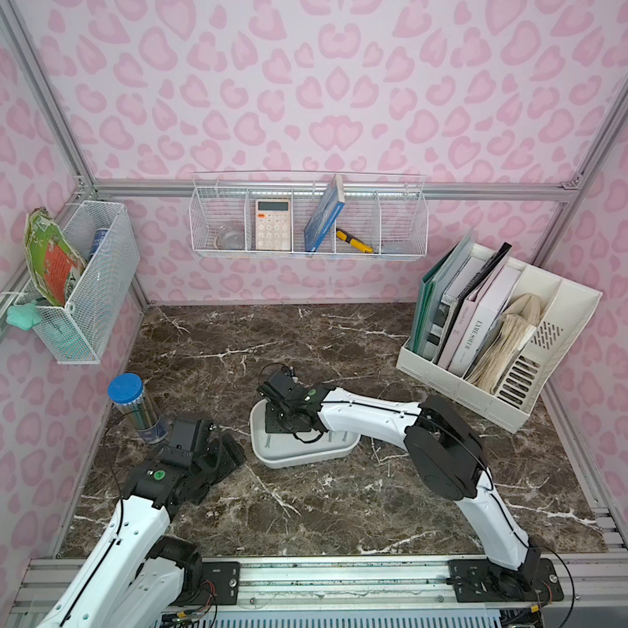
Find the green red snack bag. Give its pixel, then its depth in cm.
(54, 261), 76.8 cm
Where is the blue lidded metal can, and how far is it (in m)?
(128, 393), 0.784 m
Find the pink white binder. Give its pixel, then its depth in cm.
(478, 313), 87.1 cm
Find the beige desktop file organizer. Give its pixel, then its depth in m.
(491, 331), 0.889 m
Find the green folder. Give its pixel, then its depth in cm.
(432, 281), 82.7 cm
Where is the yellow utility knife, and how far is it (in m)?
(356, 243), 0.996 m
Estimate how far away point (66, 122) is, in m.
0.850
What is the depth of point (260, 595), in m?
0.736
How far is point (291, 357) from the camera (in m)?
1.096
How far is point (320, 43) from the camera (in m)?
0.767
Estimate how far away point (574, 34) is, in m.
0.753
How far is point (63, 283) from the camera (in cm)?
79.6
